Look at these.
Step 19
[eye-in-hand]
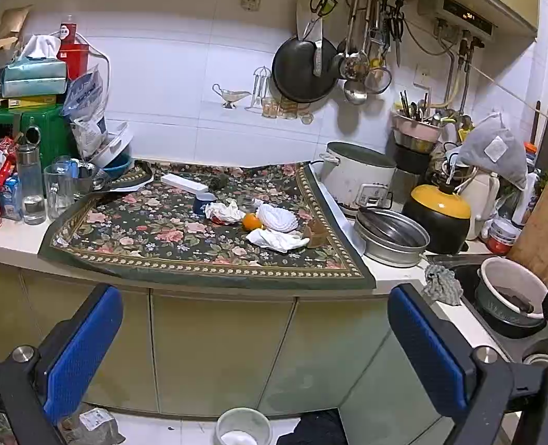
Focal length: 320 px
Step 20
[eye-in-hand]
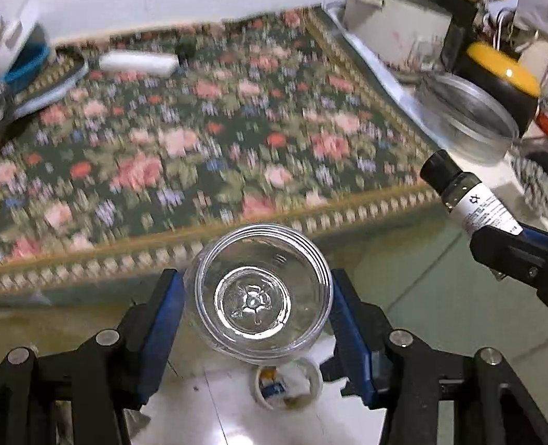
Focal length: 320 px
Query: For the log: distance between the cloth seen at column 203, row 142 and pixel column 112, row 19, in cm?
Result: The segment joining the cloth seen at column 203, row 142 and pixel column 112, row 19 has a length of 42 cm.
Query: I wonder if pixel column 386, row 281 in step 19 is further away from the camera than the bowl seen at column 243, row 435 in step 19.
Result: no
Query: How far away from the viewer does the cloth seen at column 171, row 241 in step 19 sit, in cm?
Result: From the lens, the cloth seen at column 171, row 241 in step 19 is about 70 cm away.
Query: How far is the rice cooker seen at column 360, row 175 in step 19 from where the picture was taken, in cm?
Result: The depth of the rice cooker seen at column 360, row 175 in step 19 is 93 cm.
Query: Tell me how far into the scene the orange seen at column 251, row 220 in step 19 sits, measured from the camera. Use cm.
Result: Relative to the camera, the orange seen at column 251, row 220 in step 19 sits at a depth of 79 cm.
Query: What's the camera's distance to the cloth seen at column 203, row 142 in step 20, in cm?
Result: The cloth seen at column 203, row 142 in step 20 has a depth from the camera of 39 cm.
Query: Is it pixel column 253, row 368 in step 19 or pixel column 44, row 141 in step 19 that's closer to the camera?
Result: Between pixel column 44, row 141 in step 19 and pixel column 253, row 368 in step 19, the nearer to the camera turns out to be pixel column 44, row 141 in step 19.
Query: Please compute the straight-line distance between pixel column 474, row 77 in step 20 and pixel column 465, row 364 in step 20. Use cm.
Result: The estimated distance from pixel column 465, row 364 in step 20 to pixel column 474, row 77 in step 20 is 75 cm.
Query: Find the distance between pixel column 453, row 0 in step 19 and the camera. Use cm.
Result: Seen from the camera, pixel column 453, row 0 in step 19 lies at a depth of 79 cm.
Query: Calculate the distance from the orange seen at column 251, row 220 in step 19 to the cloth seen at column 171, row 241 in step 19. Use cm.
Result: The cloth seen at column 171, row 241 in step 19 lies at a distance from the orange seen at column 251, row 220 in step 19 of about 21 cm.
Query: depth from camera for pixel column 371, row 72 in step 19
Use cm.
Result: The camera sees pixel column 371, row 72 in step 19 at a depth of 95 cm.
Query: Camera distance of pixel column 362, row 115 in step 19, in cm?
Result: The camera depth at pixel column 362, row 115 in step 19 is 110 cm.
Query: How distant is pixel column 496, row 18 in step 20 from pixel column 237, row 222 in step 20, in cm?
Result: The real-world distance between pixel column 237, row 222 in step 20 and pixel column 496, row 18 in step 20 is approximately 93 cm.
